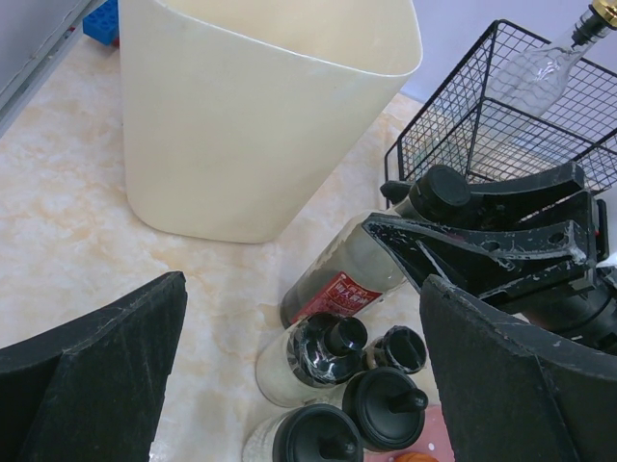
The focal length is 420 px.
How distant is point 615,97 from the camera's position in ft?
2.247

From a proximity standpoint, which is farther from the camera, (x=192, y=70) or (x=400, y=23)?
(x=400, y=23)

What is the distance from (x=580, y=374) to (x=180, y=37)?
0.234 meters

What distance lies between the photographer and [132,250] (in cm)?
41.6

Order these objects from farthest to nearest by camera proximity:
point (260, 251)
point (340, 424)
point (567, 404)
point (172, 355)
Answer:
point (260, 251), point (340, 424), point (172, 355), point (567, 404)

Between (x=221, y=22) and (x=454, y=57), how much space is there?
447 mm

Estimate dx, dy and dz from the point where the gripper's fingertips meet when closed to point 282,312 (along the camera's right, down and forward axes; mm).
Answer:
(-24, 66, 287)

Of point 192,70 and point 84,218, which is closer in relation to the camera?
point 192,70

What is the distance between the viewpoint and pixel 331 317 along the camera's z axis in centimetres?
33.2

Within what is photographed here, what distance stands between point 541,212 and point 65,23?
0.649 m

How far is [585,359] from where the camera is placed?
7.6 cm

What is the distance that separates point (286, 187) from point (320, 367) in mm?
151

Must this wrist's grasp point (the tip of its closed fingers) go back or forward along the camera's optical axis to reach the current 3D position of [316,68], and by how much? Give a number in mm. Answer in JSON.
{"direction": "forward", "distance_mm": 93}

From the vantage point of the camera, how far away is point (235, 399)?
38.4 centimetres

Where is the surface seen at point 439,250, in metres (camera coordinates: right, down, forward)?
(0.078, 0.012, 0.252)

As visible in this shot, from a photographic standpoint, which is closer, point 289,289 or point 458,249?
point 458,249

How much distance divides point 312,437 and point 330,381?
1.77 inches

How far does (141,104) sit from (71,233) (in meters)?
0.190

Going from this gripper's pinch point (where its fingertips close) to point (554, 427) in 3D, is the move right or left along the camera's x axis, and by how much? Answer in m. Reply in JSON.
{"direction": "right", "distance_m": 0.044}

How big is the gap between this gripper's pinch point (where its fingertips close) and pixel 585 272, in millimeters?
160

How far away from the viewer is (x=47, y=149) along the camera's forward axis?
0.433 metres

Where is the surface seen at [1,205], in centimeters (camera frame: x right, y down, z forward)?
(-29.5, -2.5, 38.9)

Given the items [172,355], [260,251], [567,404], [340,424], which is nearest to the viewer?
[567,404]

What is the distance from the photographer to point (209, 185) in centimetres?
35.2

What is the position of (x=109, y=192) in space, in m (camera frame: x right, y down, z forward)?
(-0.213, -0.042, 0.438)

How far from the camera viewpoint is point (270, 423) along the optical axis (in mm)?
355

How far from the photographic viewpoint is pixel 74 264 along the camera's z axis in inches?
15.28
